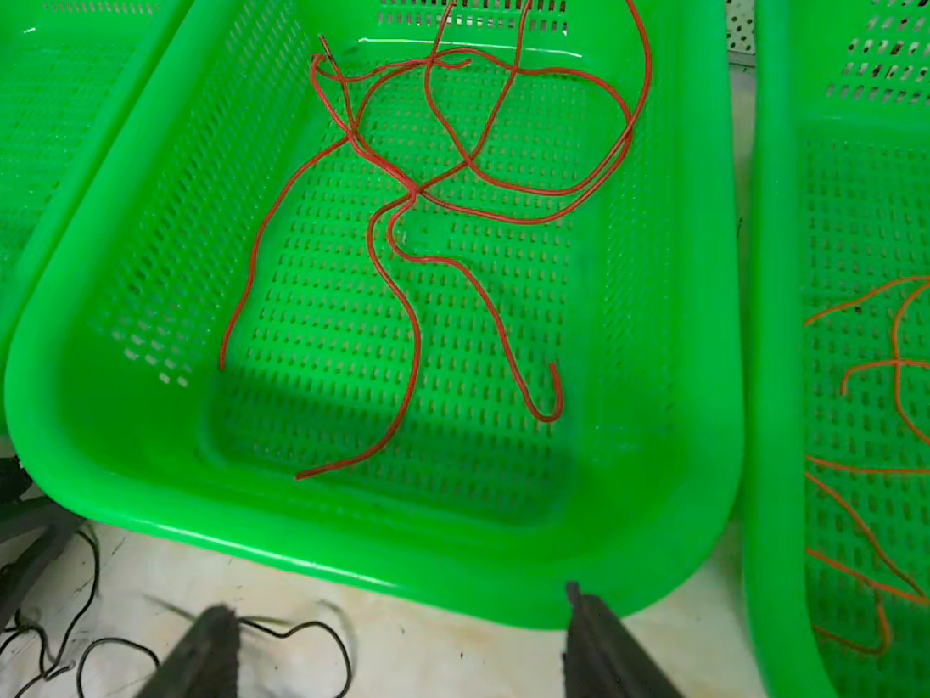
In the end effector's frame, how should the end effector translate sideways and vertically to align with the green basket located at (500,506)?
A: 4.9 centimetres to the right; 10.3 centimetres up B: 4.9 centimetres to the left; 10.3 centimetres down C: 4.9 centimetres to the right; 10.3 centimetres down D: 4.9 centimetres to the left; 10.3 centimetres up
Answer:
C: 4.9 centimetres to the right; 10.3 centimetres down
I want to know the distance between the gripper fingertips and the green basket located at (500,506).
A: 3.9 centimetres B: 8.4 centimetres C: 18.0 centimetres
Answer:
C: 18.0 centimetres
